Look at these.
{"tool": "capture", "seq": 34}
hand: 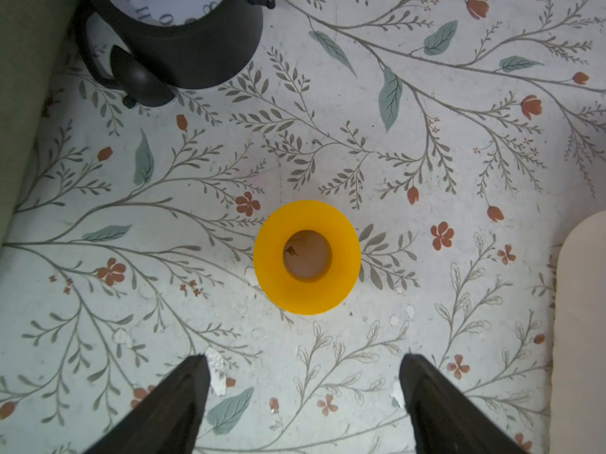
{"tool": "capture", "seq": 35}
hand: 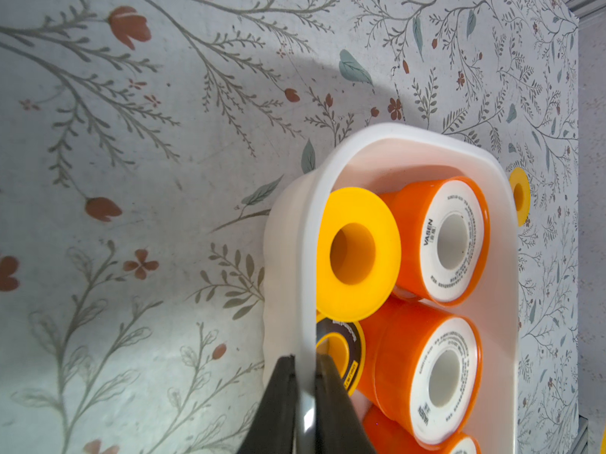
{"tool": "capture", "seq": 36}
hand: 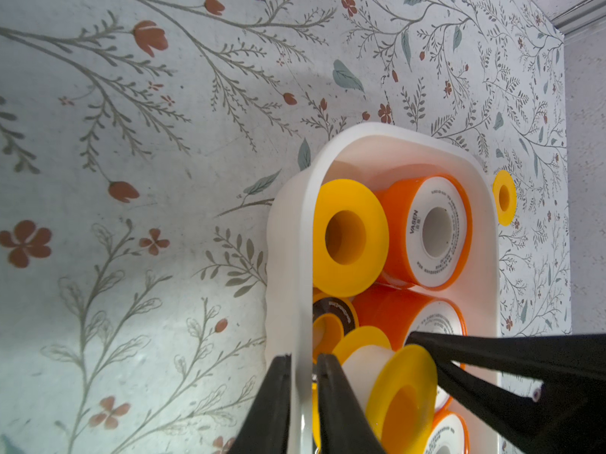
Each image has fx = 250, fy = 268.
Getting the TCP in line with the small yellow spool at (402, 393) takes 3.9 cm right and 2.2 cm down.
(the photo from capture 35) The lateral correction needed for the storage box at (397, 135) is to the right.
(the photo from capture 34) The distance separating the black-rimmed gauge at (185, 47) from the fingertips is 15.3 cm.
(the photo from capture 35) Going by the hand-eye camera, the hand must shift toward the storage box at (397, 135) up.
